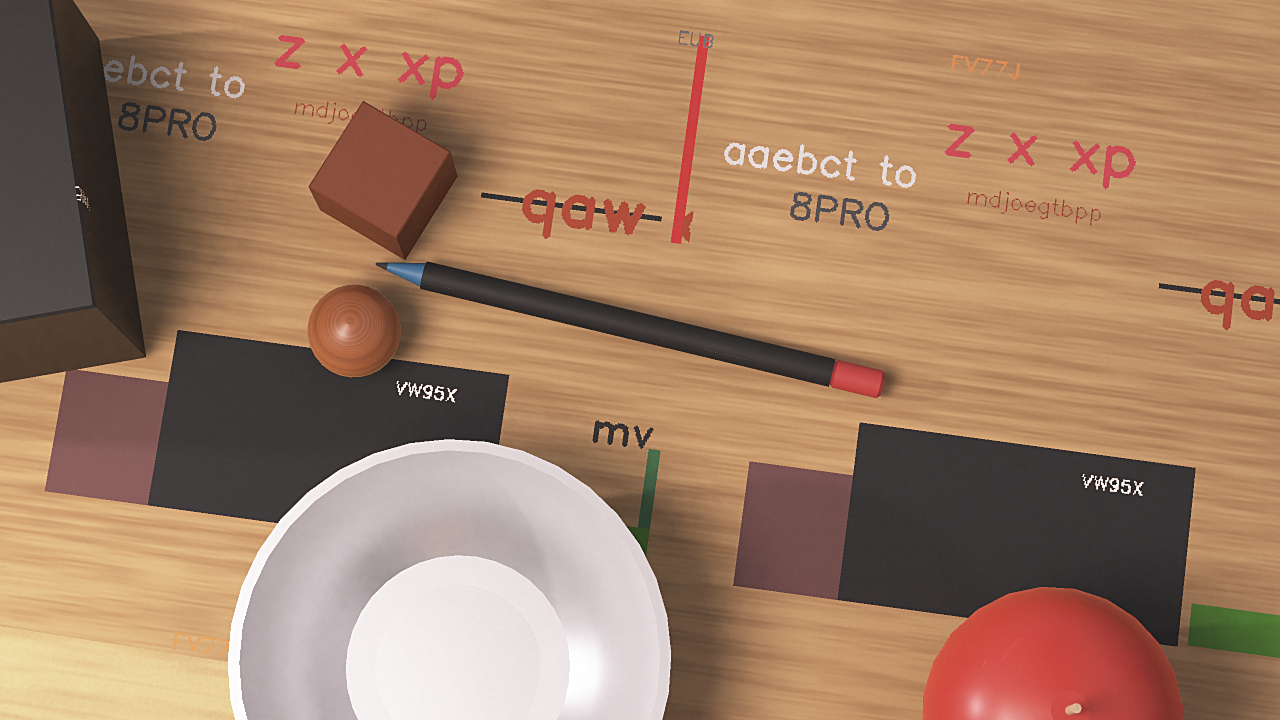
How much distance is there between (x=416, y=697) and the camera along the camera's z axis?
75.1 centimetres

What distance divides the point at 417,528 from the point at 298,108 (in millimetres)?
130

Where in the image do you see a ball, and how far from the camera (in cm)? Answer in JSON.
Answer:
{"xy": [354, 330], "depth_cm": 74.8}

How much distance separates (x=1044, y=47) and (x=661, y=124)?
11.4 centimetres

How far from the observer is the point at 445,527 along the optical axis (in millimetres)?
754

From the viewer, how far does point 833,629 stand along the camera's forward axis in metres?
0.76

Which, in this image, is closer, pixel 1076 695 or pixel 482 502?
pixel 1076 695

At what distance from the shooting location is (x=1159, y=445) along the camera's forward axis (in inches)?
30.24

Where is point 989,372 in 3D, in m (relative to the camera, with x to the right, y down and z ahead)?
(0.099, 0.004, 0.772)

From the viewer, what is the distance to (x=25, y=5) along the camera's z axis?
28.18 inches

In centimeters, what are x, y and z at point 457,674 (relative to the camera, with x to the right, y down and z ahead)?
(-5.1, 8.7, 75.3)

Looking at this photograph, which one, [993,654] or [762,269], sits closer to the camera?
[993,654]

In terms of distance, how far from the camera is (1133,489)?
766 mm

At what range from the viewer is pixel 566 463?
2.518 feet

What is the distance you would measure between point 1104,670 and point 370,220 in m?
0.23

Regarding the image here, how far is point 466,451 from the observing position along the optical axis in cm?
73.0

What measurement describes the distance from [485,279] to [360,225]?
3.8 centimetres
